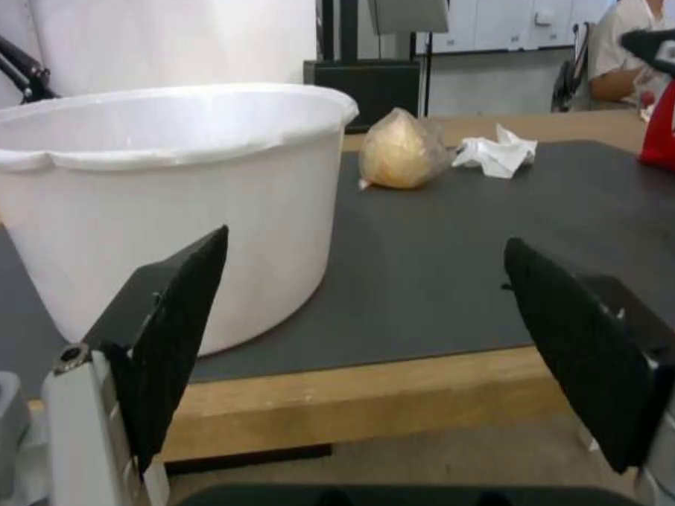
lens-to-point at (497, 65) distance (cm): 306.2
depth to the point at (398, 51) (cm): 278.2
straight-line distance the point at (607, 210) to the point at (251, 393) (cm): 36.3
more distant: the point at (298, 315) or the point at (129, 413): point at (298, 315)
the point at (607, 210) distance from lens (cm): 35.2
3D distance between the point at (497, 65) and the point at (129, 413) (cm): 352.3
